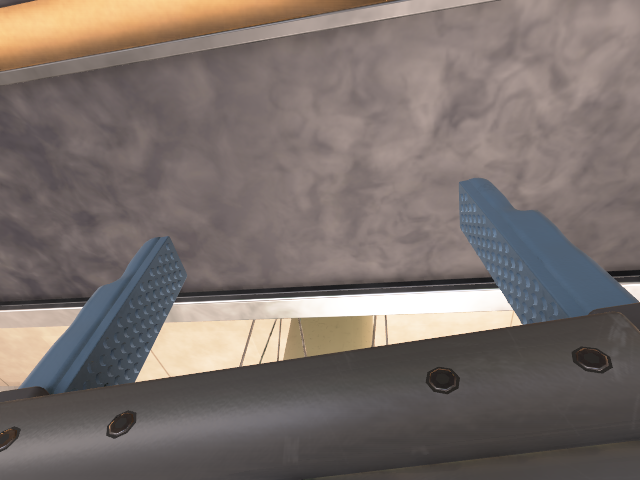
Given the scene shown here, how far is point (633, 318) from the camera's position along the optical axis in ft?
0.240

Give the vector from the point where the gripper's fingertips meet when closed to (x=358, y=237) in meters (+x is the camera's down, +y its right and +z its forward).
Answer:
(0.001, 0.046, 0.290)

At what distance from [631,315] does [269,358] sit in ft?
6.878

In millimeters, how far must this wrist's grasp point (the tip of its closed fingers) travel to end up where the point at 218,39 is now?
241

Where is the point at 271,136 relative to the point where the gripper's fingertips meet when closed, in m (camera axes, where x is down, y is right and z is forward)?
(-0.096, -0.044, 0.223)

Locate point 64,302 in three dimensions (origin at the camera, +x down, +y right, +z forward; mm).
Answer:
(89, -365, 560)

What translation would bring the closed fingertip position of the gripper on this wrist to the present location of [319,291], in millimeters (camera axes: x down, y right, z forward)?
(68, 2, 338)

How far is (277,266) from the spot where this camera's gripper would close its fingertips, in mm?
337

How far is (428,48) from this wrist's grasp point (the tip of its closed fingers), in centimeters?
23.8

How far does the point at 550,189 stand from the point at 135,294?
1.274 ft

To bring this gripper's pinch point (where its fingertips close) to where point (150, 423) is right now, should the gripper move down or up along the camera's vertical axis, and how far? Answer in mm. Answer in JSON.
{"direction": "down", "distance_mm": 32}

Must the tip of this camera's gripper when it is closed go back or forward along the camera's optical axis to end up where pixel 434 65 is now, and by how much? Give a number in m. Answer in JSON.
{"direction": "forward", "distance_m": 0.169}

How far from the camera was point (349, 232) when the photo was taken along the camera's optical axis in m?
0.440

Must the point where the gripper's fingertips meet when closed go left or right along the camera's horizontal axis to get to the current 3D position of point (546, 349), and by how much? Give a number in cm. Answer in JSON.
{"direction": "right", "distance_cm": 3.6}

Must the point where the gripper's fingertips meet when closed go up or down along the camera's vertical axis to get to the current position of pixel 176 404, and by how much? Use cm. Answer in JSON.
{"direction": "down", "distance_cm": 3.0}

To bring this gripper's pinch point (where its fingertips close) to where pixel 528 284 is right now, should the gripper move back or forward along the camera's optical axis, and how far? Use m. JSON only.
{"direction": "back", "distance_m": 0.057}

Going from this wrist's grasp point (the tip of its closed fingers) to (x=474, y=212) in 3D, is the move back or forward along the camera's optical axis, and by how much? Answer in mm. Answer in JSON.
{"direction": "back", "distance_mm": 23}

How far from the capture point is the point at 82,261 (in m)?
0.514

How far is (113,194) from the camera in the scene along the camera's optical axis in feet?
1.439

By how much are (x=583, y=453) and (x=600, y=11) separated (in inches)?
13.97
